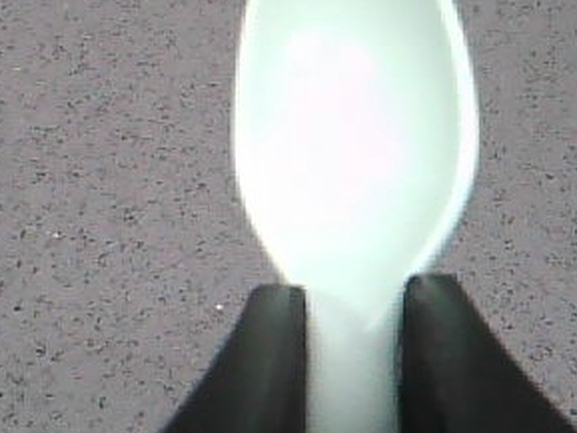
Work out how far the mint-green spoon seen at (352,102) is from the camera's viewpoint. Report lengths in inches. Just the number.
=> 4.9
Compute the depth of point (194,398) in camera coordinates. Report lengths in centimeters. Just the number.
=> 9.2
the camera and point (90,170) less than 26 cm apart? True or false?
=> false
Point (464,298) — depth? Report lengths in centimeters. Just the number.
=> 11.1
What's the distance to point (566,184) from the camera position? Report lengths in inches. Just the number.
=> 18.7
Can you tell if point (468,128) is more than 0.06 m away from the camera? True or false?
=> true
